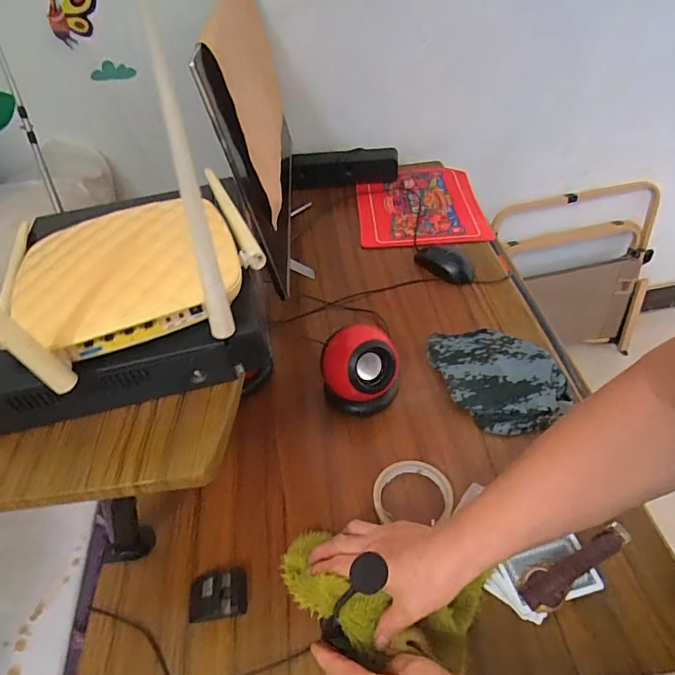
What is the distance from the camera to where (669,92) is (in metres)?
1.202

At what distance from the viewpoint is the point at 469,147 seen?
3.720 feet

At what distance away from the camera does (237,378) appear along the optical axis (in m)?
0.358

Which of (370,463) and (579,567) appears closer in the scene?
(579,567)

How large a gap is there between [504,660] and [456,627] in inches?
2.15

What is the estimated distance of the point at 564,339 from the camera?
150.8 cm

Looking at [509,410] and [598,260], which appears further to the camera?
[598,260]

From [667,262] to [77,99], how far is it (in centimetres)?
163.6

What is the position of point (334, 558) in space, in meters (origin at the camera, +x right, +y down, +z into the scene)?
(-0.003, 0.208, 0.433)

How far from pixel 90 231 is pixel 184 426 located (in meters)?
0.199

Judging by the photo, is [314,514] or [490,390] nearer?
[314,514]

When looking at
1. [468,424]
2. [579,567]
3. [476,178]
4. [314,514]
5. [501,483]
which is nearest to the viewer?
[501,483]

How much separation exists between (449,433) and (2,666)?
646 mm

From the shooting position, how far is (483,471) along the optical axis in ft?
1.837

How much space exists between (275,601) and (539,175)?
48.14 inches

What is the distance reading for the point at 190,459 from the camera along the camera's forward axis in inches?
12.58

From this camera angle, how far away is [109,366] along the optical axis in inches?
12.80

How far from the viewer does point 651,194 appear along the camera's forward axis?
1.272 m

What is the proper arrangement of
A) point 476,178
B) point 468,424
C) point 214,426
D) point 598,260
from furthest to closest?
point 598,260
point 476,178
point 468,424
point 214,426

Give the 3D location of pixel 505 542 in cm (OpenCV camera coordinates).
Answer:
(13.3, 16.3, 36.7)

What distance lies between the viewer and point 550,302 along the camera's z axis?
4.661 feet

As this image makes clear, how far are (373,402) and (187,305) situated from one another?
32.9 cm

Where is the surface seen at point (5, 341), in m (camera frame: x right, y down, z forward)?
(-0.195, 0.002, 0.269)
